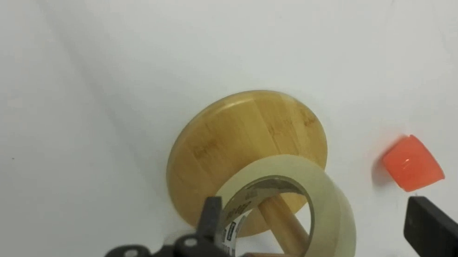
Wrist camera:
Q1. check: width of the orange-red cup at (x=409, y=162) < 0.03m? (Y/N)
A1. N

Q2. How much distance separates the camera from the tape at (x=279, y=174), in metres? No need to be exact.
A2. 0.23

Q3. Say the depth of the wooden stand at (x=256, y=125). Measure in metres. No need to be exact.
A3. 0.30

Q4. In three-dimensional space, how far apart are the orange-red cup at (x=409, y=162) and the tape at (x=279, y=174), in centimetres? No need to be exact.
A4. 20

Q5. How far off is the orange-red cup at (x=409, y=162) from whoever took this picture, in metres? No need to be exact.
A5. 0.36

